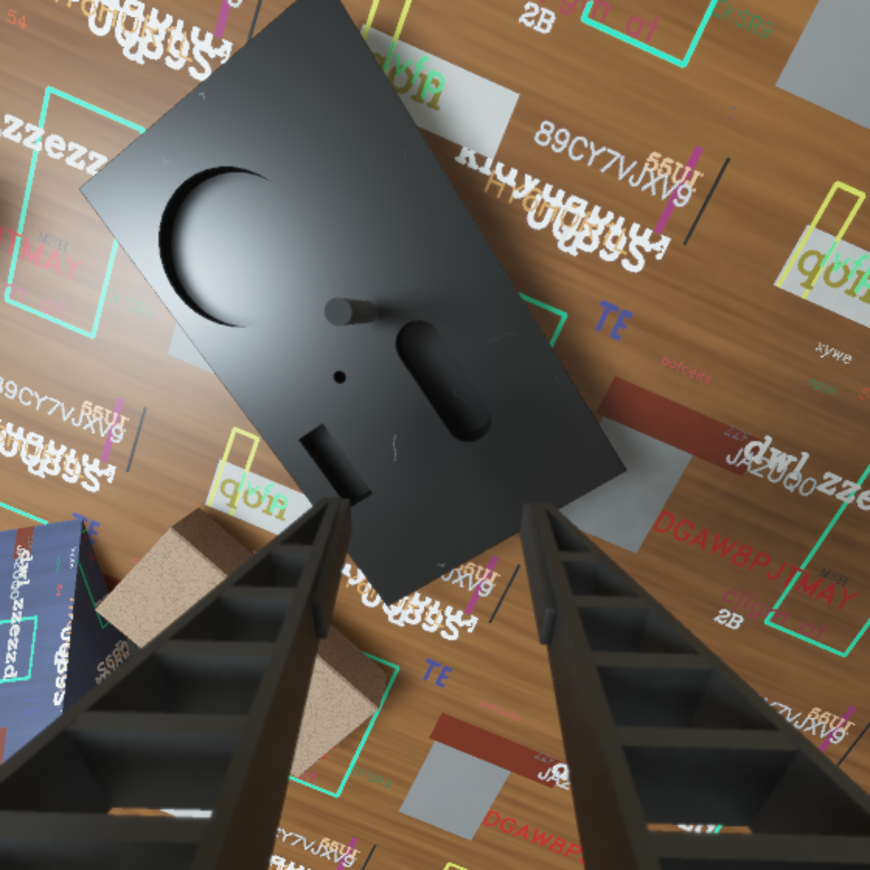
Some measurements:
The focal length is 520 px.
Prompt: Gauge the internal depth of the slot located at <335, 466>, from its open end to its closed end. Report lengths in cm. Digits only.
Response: 1.0

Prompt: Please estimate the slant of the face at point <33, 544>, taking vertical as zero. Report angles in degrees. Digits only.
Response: 58

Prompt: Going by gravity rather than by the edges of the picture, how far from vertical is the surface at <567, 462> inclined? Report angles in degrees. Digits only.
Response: 90

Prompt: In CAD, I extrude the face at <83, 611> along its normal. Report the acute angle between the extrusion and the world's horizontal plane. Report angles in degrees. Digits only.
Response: 0

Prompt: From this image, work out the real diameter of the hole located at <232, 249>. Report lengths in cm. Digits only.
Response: 5.2

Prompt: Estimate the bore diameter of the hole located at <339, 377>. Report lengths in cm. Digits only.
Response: 0.5

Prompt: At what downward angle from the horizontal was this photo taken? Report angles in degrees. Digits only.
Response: 76

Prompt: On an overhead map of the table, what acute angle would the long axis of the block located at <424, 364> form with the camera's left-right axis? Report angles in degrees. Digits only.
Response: 56

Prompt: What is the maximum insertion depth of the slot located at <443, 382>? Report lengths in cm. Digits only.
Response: 1.5

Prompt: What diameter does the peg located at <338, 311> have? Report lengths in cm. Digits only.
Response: 0.7

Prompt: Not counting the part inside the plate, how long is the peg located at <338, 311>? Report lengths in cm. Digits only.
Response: 4.0

